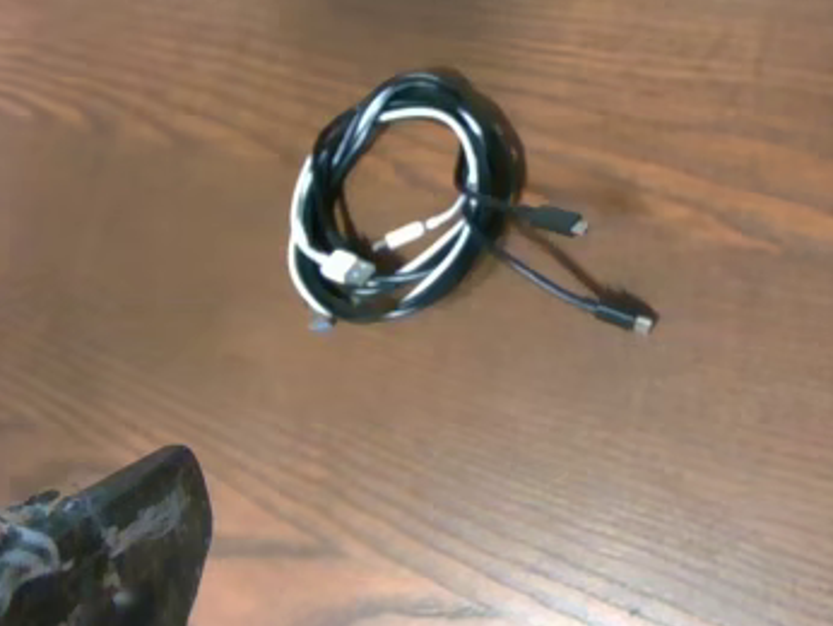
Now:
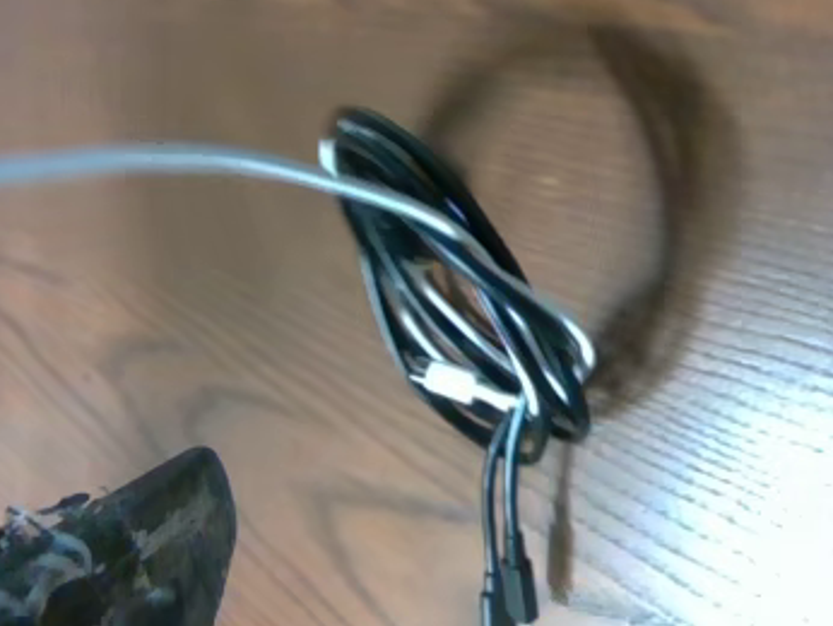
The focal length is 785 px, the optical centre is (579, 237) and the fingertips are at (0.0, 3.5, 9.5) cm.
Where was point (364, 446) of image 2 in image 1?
[231, 502]
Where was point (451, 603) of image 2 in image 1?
out of view
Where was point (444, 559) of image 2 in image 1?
[290, 592]
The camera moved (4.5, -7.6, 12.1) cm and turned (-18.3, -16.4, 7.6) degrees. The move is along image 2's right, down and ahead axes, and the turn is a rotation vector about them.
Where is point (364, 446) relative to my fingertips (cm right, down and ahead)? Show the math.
Same point in image 1: (231, 502)
Lens distortion: small
With the camera's turn undone = (231, 502) rotated by (18.3, 16.4, -7.6) degrees = (505, 256)
Parallax in y = 256 - 446 = -190 px
Pixels from centre = 256 - 237 = 19 px
Depth = (focal length × move down - pixels from centre × move ahead) / parallax = (785 × (-7.6) - 19 × 12.1) / (-190) = (-5966 - 229.9) / (-190) = -6195.9 / (-190) = 32.6 cm
Right of the camera = (x - centre x) × depth / focal length = (364 - 579) × 32.6 / 785 = -8.9 cm
Down from the camera = (y - centre y) × depth / focal length = (446 - 237) × 32.6 / 785 = 8.7 cm
From the fingertips = (right, down, depth) - fingertips = (-8.9, 8.7, 32.6) - (0.0, 3.5, 9.5) = (-8.9, 5.2, 23.1) cm
If I closed now, would that point be between the fingertips? no
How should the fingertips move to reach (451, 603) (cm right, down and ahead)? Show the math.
Same point in image 1: out of view, so can't triangulate
Depth by eye ≈ 30.1 cm
Right of the camera ≈ -5.0 cm
Down from the camera ≈ 14.2 cm
From the fingertips = (right, down, depth) - fingertips = (-5.0, 14.2, 30.1) - (0.0, 3.5, 9.5) = (-5.0, 10.7, 20.6) cm
If I closed now, would that point be between the fingertips? no
